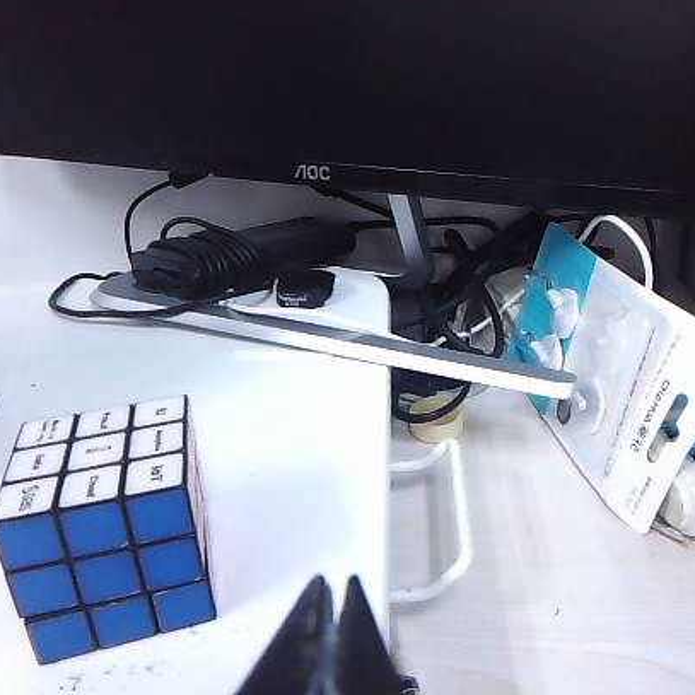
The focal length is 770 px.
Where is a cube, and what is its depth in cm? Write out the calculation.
Pixel: (106, 523)
Edges: (80, 413), (118, 644)
Size in the image = sqrt((118 - 80)^2 + (644 - 413)^2) = 234 px
Actual size: about 7.8 cm
Depth = focal length * actual size / size in the image = 770 * 7.8 / 234 = 25.7 cm
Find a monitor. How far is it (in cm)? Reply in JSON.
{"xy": [419, 29], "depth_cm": 41.8}
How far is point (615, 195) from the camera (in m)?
0.407
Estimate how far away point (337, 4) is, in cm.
43.1
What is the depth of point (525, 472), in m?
0.421
